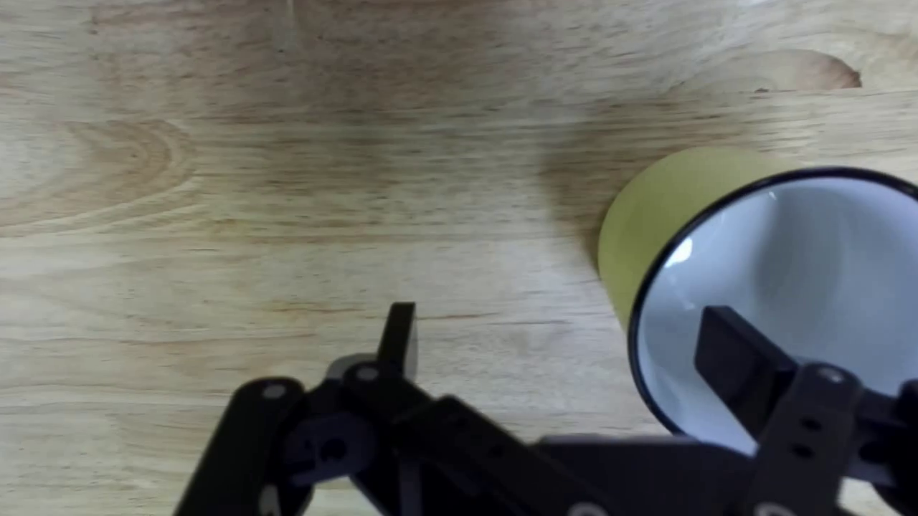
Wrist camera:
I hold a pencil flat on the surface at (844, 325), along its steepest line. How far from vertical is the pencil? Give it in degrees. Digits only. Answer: 2
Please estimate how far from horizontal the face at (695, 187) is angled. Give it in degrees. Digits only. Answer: 85
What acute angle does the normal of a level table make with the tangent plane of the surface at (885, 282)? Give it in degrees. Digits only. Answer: 1
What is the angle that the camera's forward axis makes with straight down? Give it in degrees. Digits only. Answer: 20
